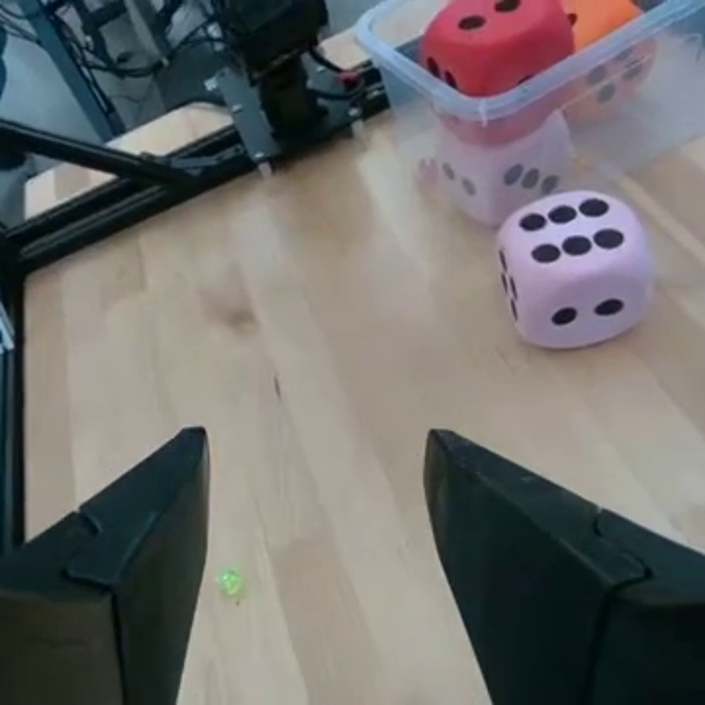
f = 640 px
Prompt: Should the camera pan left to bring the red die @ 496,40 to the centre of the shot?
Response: no

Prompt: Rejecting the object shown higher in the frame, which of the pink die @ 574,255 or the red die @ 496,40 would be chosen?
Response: the pink die

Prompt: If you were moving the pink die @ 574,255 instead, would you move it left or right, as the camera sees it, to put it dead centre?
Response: left

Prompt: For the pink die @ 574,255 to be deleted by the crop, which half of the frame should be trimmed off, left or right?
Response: right

